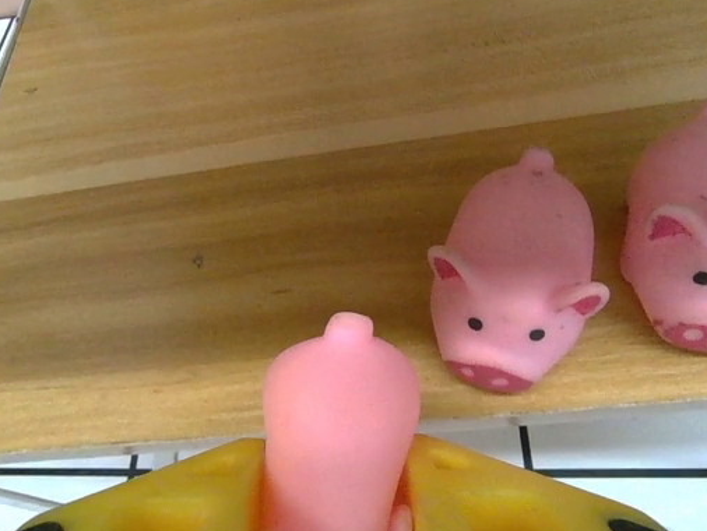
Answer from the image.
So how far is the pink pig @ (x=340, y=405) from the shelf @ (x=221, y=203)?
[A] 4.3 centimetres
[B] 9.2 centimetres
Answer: [B]
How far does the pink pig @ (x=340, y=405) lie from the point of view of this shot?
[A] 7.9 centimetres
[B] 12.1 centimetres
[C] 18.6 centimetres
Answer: [A]
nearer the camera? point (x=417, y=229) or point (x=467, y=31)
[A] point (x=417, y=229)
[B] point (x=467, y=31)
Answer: [A]
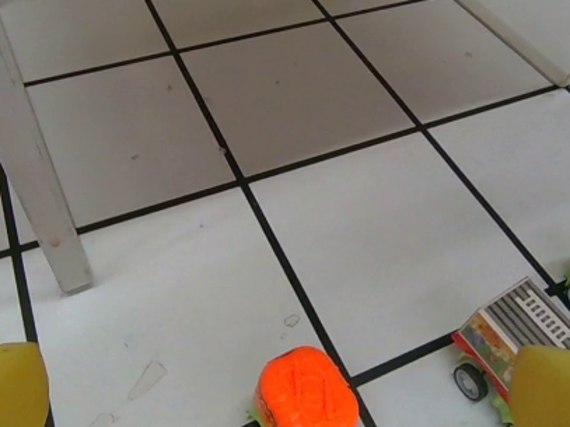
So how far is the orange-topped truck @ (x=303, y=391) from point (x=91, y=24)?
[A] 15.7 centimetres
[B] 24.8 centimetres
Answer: [B]
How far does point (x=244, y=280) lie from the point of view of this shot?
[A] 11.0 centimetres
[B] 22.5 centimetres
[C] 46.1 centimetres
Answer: [B]
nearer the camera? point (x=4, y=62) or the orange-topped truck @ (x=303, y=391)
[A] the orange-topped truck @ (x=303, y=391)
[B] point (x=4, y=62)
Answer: [B]
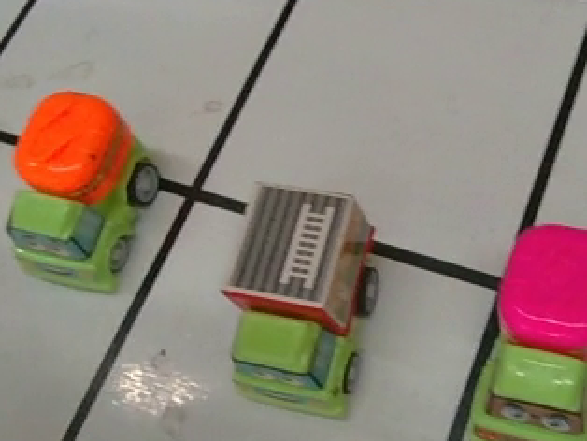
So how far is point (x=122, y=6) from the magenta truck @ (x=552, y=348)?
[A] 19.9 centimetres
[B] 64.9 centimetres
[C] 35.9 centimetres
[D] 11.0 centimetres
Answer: [A]
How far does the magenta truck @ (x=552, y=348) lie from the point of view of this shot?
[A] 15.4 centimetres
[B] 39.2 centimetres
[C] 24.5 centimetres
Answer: [A]
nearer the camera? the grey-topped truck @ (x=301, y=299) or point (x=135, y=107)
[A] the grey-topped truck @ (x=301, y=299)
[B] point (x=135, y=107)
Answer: [A]
